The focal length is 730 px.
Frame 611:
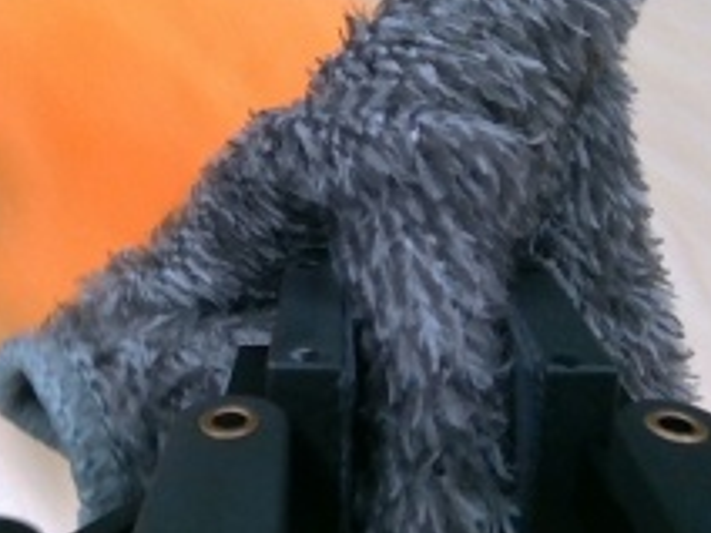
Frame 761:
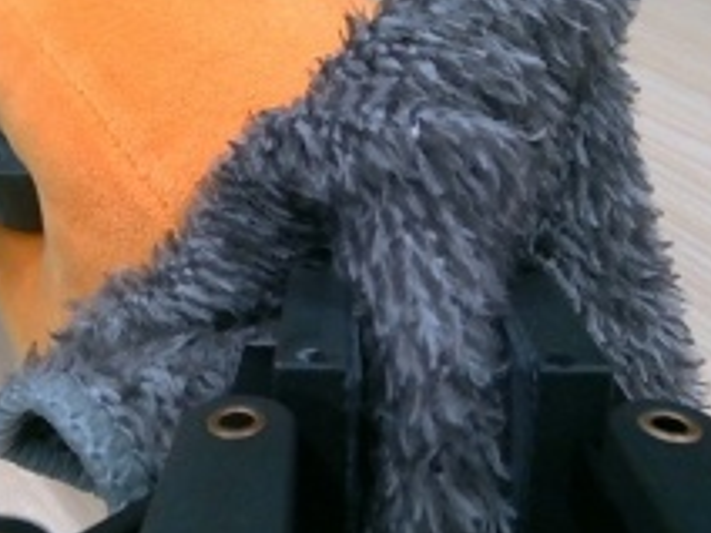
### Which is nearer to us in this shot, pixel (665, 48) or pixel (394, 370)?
pixel (394, 370)

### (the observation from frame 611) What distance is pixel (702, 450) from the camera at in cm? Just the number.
6.5

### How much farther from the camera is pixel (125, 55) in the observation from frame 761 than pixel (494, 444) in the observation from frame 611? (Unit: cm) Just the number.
5.1

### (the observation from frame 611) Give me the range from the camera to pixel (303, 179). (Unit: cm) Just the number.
8.8

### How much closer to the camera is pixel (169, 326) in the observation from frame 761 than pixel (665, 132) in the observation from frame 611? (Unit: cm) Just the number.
16.8

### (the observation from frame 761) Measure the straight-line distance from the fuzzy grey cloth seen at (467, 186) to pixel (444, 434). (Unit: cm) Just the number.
2.8

